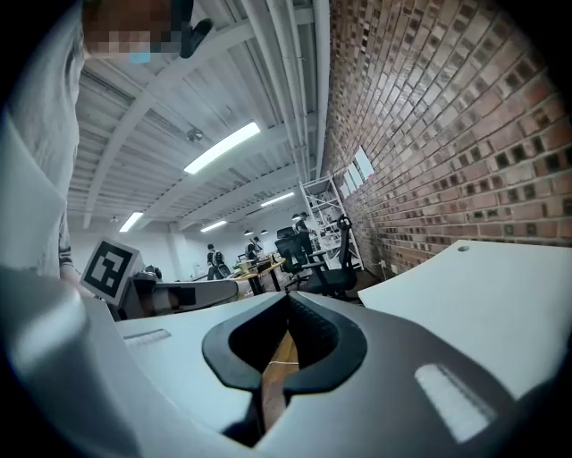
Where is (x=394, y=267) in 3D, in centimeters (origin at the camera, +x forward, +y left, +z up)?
(114.3, -110.3, -44.3)

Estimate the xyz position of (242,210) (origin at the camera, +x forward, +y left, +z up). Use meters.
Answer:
(4.044, 1.411, 0.451)

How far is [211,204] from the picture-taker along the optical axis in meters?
3.774

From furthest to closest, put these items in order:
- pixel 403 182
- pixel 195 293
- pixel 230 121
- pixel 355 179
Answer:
1. pixel 230 121
2. pixel 355 179
3. pixel 403 182
4. pixel 195 293

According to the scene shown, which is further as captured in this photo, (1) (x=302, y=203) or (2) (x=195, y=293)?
(1) (x=302, y=203)

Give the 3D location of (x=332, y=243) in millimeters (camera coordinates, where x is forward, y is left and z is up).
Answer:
(2488, -862, -358)

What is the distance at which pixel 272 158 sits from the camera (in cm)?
306.0

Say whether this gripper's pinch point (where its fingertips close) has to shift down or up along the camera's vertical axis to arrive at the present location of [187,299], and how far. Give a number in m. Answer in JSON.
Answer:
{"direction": "down", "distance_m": 0.028}

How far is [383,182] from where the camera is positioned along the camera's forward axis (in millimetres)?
953

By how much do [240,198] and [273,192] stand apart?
969mm

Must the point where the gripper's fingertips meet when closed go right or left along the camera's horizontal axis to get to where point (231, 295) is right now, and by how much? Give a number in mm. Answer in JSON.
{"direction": "left", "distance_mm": 69}

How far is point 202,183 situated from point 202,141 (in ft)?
3.004

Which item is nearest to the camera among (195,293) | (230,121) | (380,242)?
(195,293)

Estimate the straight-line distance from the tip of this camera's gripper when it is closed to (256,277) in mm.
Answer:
1951

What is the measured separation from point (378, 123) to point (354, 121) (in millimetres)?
351

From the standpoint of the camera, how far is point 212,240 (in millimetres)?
4079

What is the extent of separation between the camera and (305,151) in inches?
100.50

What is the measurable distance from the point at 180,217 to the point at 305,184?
4300 millimetres

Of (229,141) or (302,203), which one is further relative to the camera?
(302,203)

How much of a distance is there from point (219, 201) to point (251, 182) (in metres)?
1.136

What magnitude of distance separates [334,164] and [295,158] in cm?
106.1

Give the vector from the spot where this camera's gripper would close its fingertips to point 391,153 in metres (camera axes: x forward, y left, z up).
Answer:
(0.622, -0.719, 0.549)

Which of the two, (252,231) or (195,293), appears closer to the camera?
(195,293)

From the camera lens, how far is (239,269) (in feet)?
6.598

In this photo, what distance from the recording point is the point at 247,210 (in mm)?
4040

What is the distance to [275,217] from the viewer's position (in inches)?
160.00

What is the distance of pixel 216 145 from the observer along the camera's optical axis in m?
1.402
